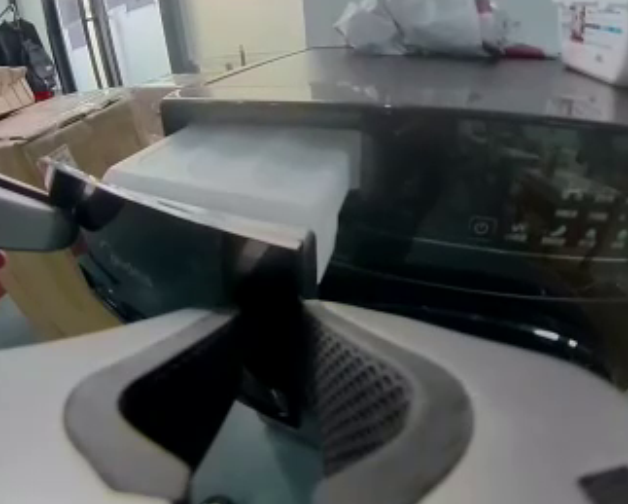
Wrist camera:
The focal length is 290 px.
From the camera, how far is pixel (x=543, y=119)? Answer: About 0.144 meters
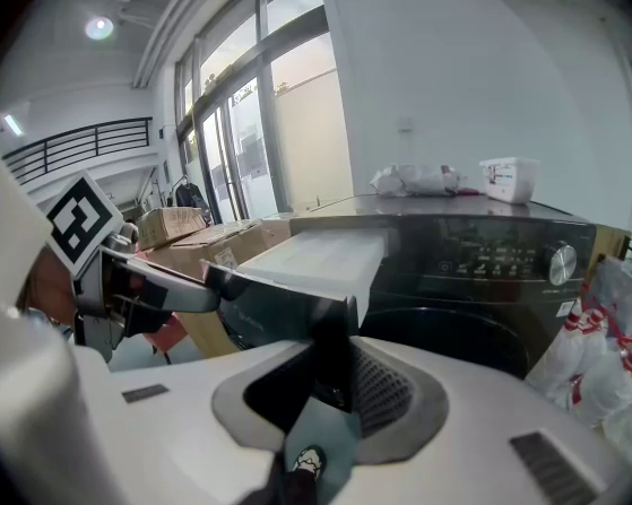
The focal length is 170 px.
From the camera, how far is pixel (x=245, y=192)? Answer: About 2.174 meters
